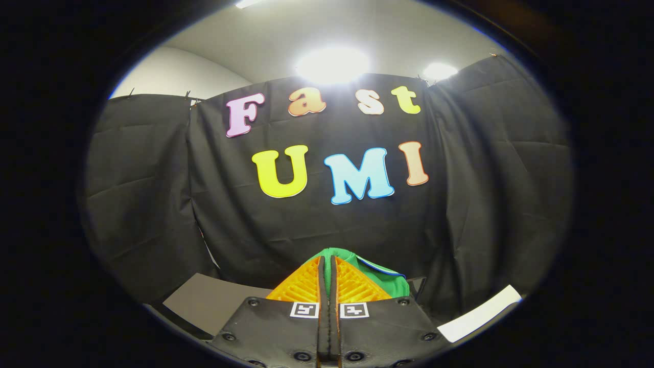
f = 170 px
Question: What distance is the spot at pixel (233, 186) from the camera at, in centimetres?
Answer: 85.1 centimetres.

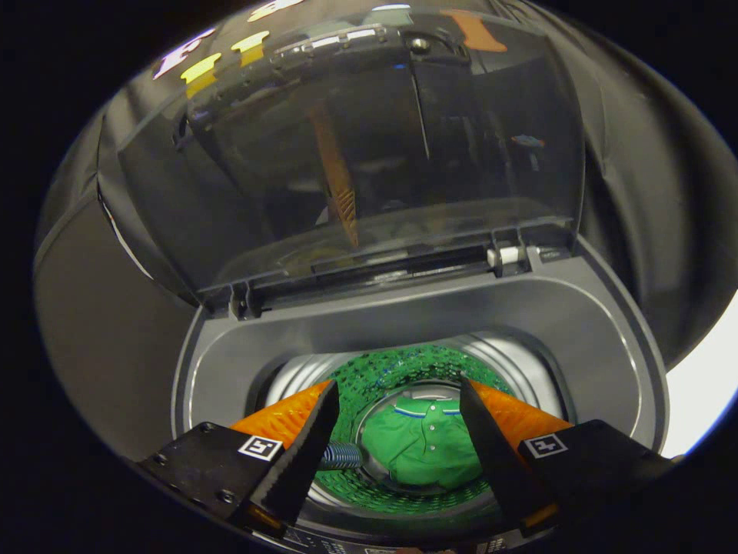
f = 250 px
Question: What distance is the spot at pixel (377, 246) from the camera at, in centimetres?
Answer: 19.1 centimetres.

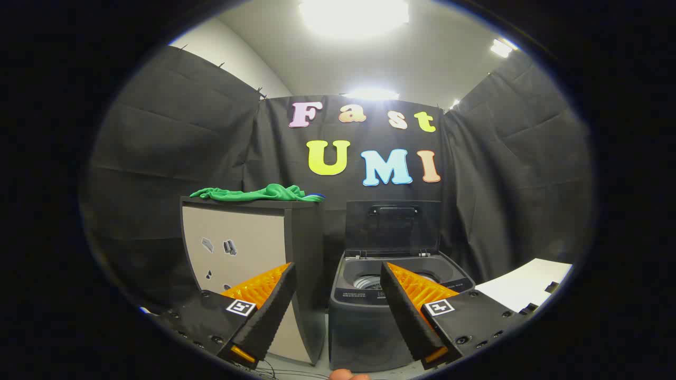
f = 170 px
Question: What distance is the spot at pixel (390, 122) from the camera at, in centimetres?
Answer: 131.2 centimetres.

